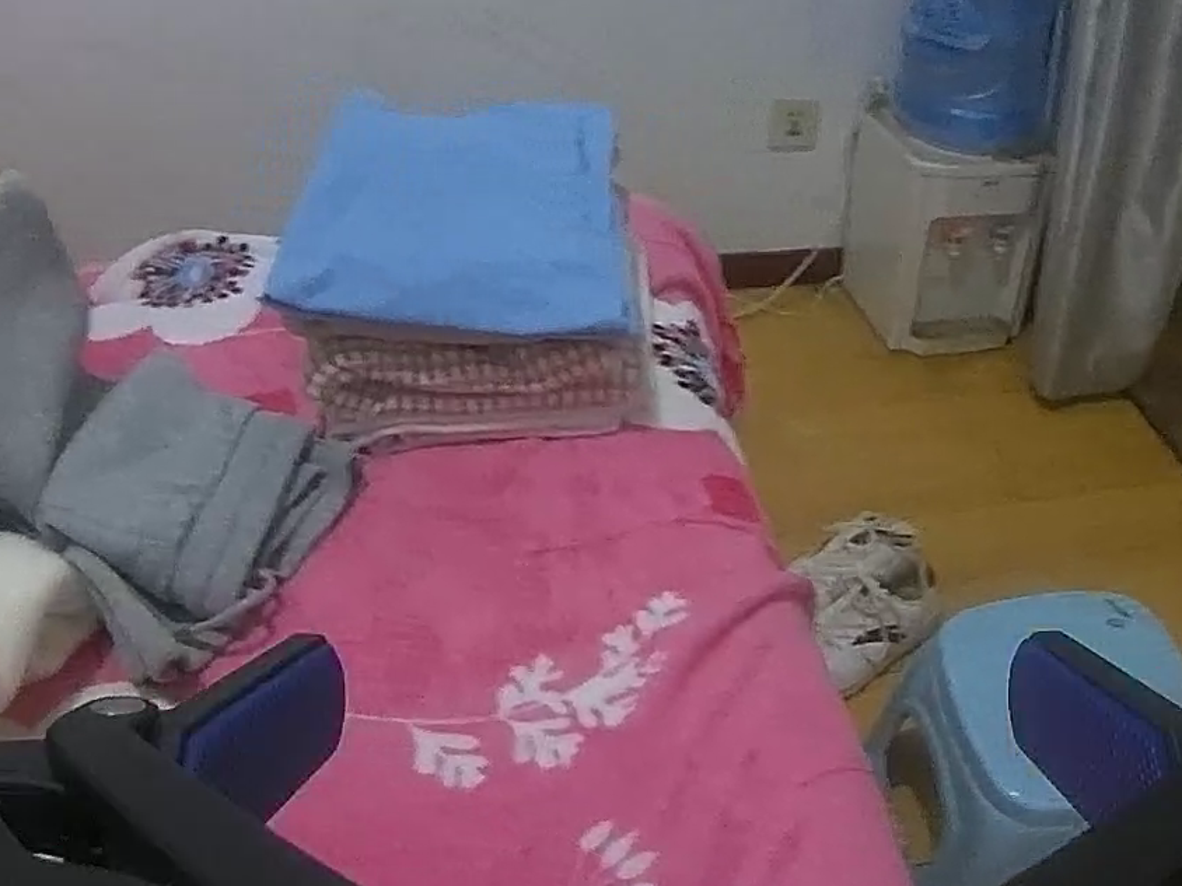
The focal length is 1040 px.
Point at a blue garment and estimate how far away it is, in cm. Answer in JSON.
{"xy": [483, 220], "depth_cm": 64.6}
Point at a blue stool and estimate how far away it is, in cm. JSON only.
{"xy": [997, 808], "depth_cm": 73.9}
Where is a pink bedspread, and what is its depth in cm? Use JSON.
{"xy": [593, 701], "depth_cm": 48.9}
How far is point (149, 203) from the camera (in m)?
1.467
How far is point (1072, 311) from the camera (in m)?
1.429
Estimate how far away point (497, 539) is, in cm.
57.8
